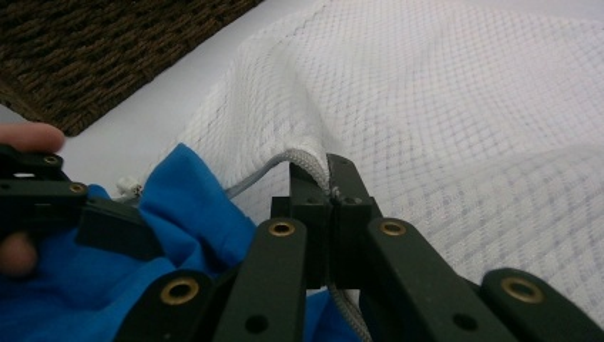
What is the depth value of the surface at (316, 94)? about 22.0cm
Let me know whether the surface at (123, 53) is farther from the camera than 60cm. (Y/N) N
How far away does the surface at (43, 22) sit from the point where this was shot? about 20.3cm
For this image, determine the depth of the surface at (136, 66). about 26.0cm
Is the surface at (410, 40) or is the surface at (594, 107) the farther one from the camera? the surface at (410, 40)
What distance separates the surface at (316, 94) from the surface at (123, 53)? about 16.4cm
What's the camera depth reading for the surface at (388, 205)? about 15.7cm
